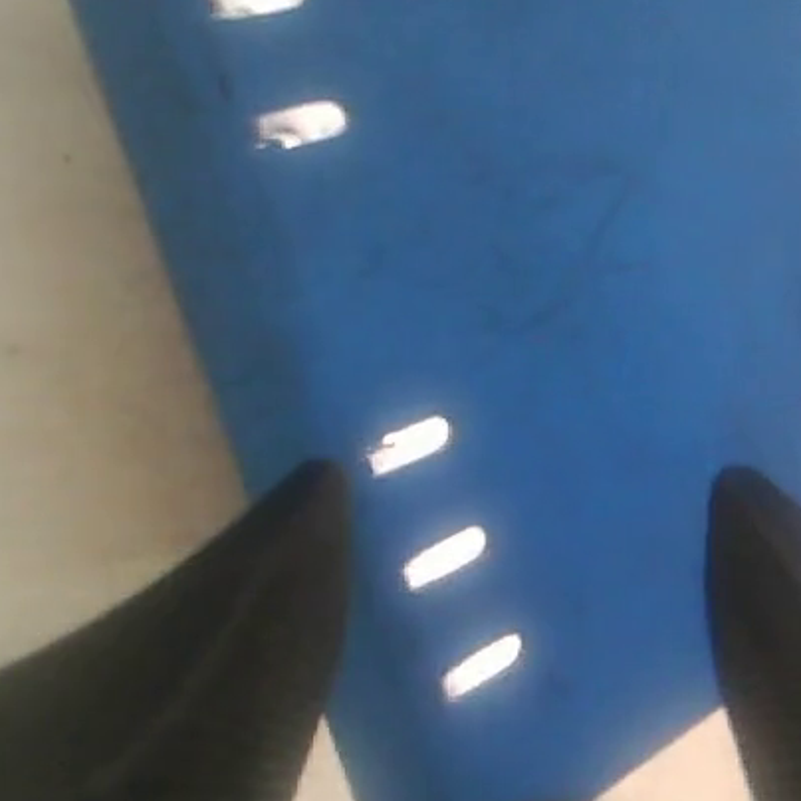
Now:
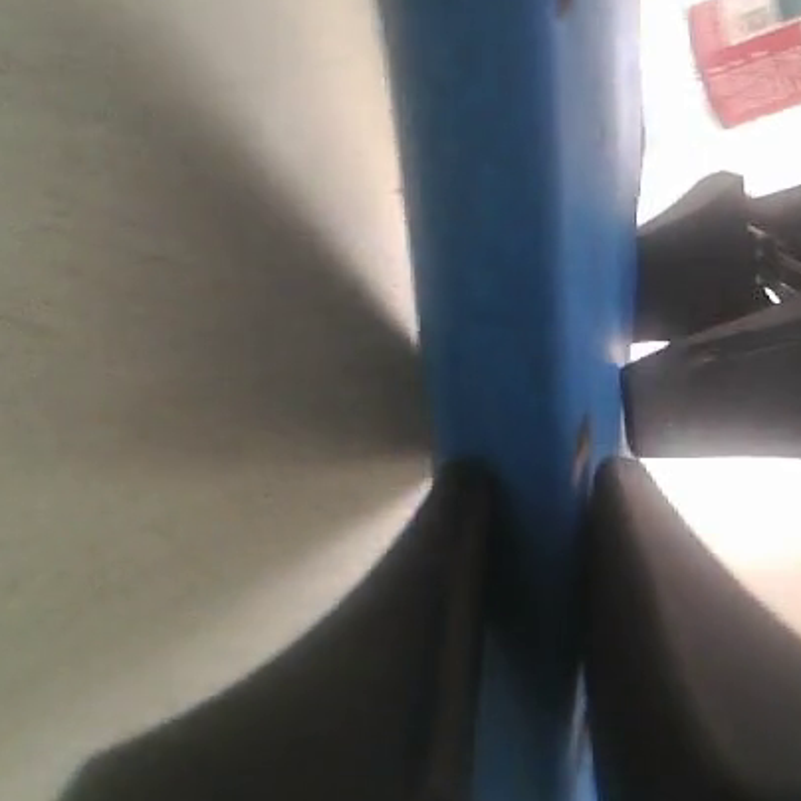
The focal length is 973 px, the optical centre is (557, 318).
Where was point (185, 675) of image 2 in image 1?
hidden
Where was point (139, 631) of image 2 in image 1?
hidden
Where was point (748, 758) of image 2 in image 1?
on the gripper
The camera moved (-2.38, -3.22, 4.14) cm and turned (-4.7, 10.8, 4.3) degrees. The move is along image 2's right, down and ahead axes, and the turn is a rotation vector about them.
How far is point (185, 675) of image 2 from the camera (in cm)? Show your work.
Match in image 1: hidden, so can't triangulate
Estimated depth ~ 18.2 cm
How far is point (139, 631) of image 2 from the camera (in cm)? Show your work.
Match in image 1: hidden, so can't triangulate
Estimated depth ~ 17.6 cm
